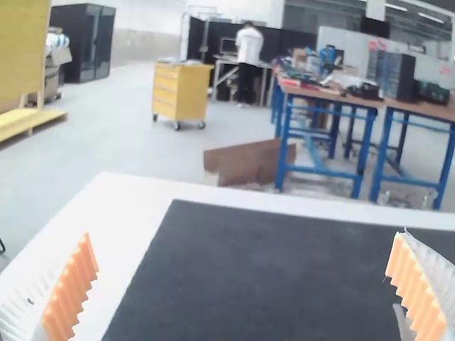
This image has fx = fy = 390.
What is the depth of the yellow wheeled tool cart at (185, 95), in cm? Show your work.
True size: about 67.1 cm
Edge pixels: (152, 93), (208, 97)
Size in pixels = sqrt((208 - 152)^2 + (97 - 93)^2) = 56 px
Depth = focal length * true size / size in pixels = 390 * 67.1 / 56 = 467.3 cm
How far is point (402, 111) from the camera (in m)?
2.699
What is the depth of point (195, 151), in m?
3.609
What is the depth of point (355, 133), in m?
4.336
